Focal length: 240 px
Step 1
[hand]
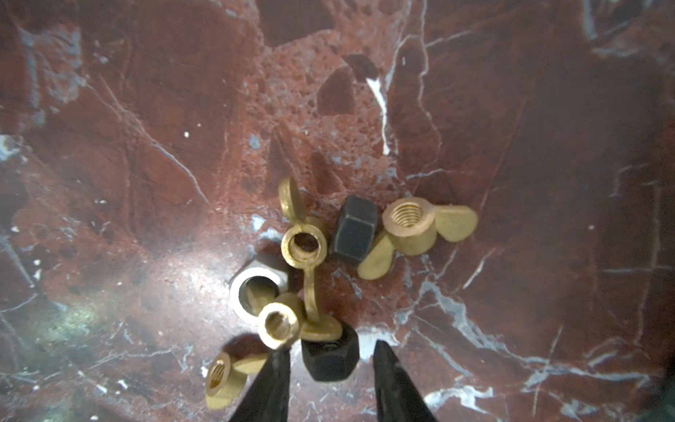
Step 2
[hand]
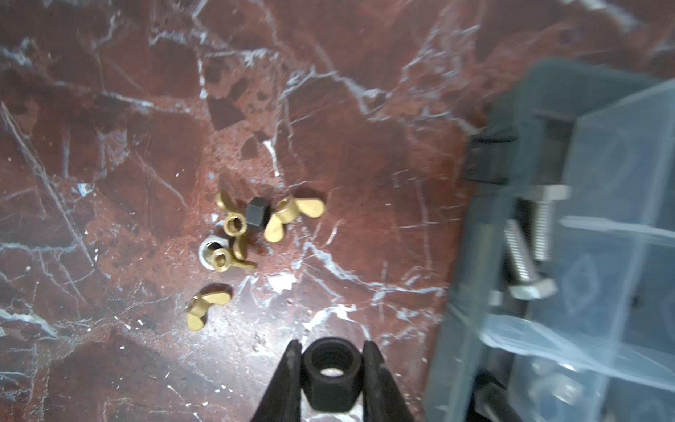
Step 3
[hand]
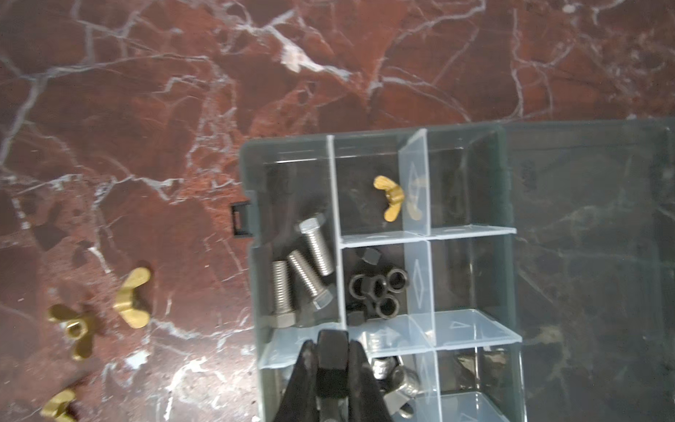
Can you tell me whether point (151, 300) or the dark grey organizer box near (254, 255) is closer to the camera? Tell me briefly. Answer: It's the dark grey organizer box near (254, 255).
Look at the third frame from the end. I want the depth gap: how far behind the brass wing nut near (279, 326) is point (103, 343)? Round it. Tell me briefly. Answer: By about 2cm.
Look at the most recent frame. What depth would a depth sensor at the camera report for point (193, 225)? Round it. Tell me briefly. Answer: The camera is 22cm from point (193, 225).
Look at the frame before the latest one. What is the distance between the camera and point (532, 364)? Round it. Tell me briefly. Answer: Maybe 17cm.
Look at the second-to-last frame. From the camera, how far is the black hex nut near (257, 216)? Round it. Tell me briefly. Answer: 17cm or so.
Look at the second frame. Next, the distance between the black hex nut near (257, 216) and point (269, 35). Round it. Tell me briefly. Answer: About 13cm apart.
